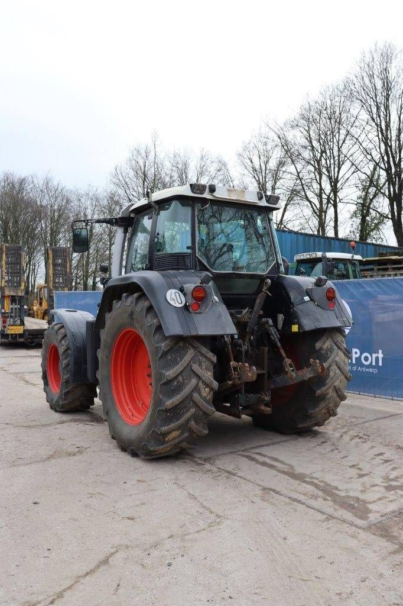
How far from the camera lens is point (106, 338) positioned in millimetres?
4902

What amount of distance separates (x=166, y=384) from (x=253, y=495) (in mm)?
1088

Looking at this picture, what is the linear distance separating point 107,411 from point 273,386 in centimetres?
167

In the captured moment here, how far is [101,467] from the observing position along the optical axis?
4.20 m

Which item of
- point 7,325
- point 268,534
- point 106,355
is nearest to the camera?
point 268,534

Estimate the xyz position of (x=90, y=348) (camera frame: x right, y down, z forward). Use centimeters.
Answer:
(-128, 53, 564)

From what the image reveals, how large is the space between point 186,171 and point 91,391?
2756 centimetres

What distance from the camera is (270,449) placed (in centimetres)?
461

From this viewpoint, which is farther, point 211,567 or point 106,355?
point 106,355

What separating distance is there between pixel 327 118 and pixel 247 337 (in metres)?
24.9

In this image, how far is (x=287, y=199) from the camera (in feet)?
95.5

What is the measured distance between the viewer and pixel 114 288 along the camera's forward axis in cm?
507

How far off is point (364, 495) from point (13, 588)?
2.39 meters

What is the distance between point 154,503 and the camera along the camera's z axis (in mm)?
3434

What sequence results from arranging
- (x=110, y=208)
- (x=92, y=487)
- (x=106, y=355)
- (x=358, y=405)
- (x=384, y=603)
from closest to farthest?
(x=384, y=603), (x=92, y=487), (x=106, y=355), (x=358, y=405), (x=110, y=208)

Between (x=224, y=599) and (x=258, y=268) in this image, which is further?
(x=258, y=268)

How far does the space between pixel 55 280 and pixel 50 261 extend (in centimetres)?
174

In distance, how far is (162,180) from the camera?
102ft

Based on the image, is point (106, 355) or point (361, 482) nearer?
point (361, 482)

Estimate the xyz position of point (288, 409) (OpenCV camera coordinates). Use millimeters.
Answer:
(911, 1109, 5098)

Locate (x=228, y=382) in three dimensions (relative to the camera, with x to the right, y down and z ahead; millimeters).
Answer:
(243, 713, 4410)

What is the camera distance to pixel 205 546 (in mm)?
2816

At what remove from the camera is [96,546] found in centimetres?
284
